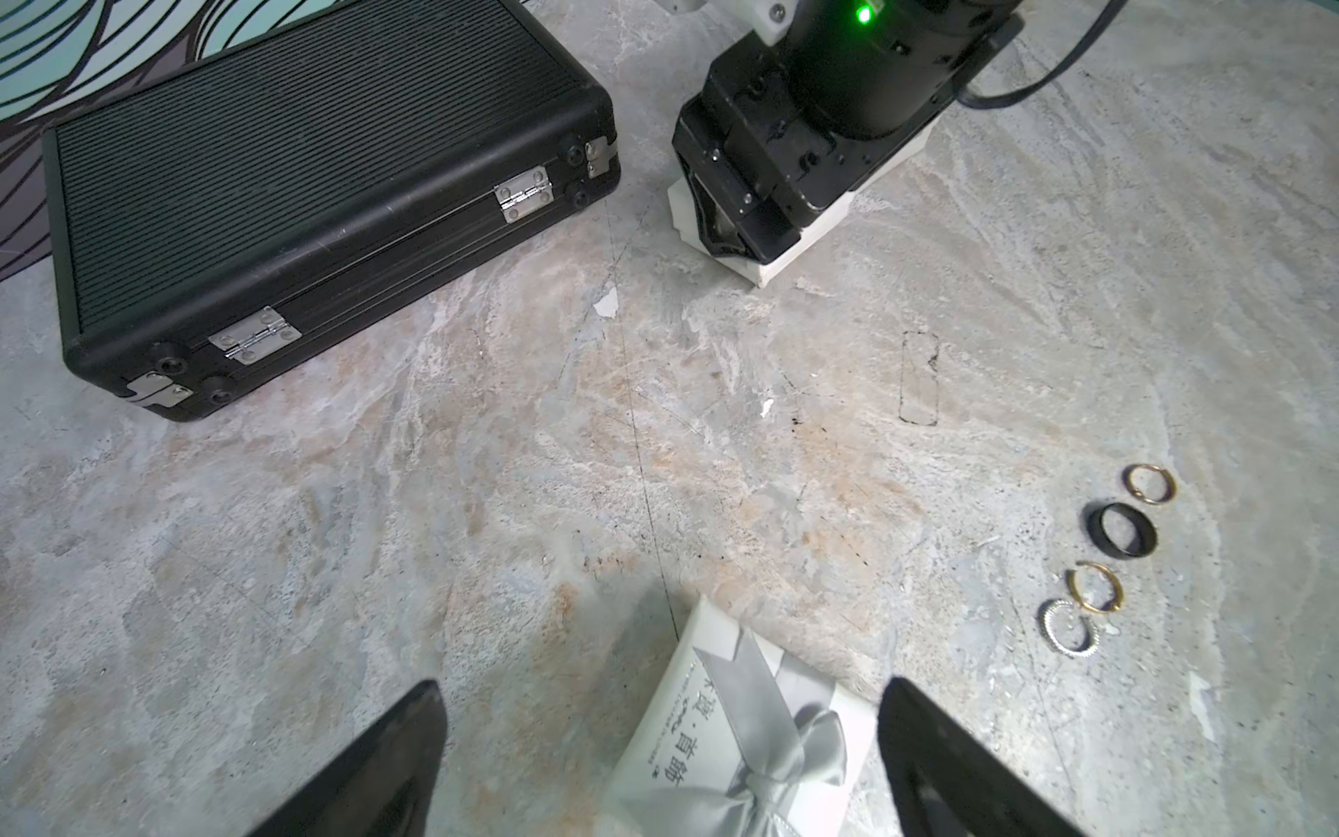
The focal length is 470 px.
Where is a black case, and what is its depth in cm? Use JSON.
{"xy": [290, 187], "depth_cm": 25.3}
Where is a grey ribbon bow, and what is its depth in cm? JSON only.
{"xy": [792, 751], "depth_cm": 15.2}
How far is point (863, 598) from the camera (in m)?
0.209
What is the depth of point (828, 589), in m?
0.212
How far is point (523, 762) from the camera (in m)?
0.195
